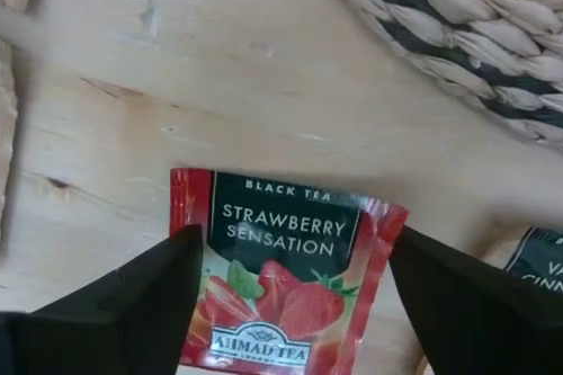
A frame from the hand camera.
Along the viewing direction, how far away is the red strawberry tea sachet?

3.6 in.

